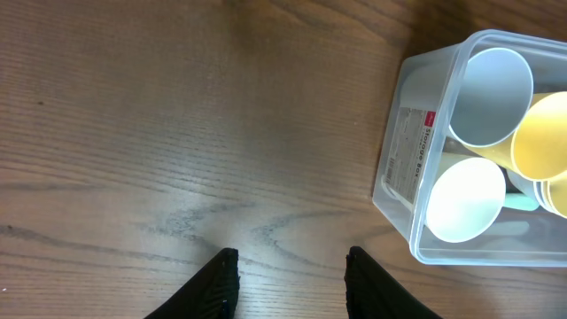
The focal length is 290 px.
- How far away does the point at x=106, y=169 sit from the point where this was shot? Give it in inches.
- About 10.4 inches.
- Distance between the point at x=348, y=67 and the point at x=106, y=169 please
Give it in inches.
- approx 9.8 inches
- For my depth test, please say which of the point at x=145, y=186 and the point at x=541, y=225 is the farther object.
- My answer is the point at x=541, y=225.
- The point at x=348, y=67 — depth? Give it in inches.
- 11.2 inches.
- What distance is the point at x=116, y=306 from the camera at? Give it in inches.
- Its depth is about 11.8 inches.
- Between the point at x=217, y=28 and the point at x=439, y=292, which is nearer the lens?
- I'd say the point at x=217, y=28.
